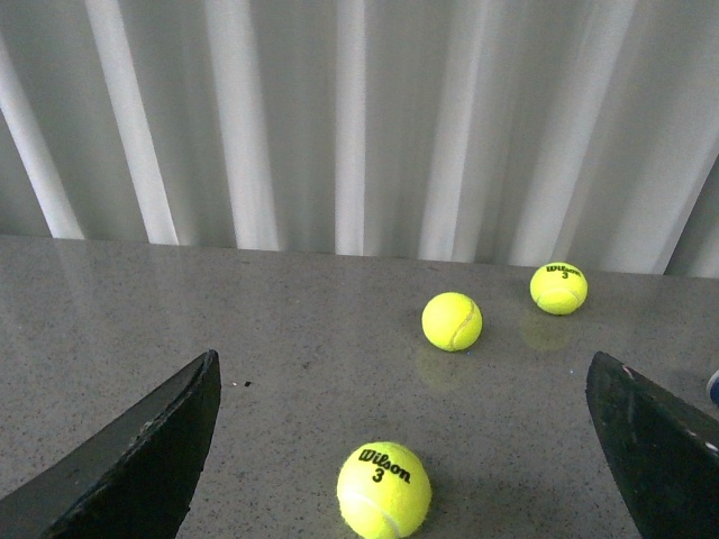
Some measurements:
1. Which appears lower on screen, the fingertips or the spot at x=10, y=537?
The spot at x=10, y=537
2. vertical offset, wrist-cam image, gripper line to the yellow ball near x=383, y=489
Down: 20.7 centimetres
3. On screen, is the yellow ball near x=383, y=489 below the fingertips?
Yes
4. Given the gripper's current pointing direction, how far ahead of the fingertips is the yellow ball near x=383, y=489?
11.3 centimetres
